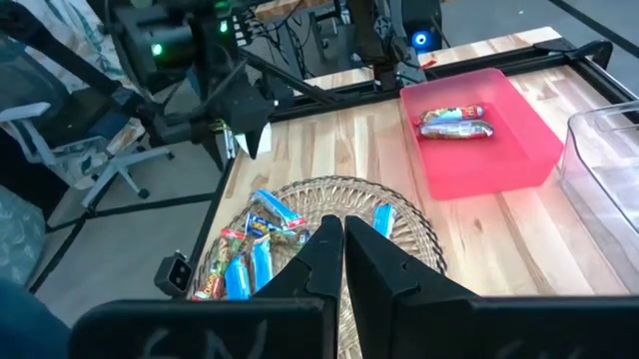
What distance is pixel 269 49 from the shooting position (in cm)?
175.2

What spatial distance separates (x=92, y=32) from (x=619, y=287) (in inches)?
122.46

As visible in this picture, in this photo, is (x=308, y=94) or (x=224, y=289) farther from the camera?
(x=308, y=94)

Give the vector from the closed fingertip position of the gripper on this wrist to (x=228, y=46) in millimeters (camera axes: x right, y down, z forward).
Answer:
(-113, -169, 263)

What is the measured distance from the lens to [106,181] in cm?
220.3

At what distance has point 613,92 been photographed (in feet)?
1.818

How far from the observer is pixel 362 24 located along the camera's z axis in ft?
2.048

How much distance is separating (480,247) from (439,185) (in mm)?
102

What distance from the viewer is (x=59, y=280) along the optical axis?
175.8cm

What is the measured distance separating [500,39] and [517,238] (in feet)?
1.943

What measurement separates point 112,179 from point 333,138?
2.255 m

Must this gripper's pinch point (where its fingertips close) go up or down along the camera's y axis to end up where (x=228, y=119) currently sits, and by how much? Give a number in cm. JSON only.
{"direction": "up", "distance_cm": 8.7}

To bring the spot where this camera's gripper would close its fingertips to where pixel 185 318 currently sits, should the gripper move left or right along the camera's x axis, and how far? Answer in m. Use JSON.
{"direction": "left", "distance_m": 0.025}

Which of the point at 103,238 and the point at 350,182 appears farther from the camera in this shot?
the point at 103,238

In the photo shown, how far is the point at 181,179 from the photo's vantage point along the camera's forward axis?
2140 mm

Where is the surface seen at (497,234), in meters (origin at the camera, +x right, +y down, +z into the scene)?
(0.245, 0.078, 0.439)

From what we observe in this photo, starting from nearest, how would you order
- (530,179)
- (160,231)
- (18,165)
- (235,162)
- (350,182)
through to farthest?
(530,179) → (350,182) → (235,162) → (160,231) → (18,165)

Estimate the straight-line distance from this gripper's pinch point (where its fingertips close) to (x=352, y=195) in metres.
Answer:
0.447

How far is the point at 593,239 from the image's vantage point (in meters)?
0.401

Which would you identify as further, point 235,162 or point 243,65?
point 235,162

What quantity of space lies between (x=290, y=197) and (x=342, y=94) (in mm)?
315

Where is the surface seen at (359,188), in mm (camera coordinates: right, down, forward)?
(73, 20, 560)

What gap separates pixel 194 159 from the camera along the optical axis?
2279 mm

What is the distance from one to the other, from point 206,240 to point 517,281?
0.477m

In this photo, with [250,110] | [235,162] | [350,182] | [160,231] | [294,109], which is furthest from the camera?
[160,231]

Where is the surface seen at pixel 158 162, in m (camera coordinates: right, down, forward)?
(-1.173, -0.112, 2.384)

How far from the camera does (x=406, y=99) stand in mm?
637
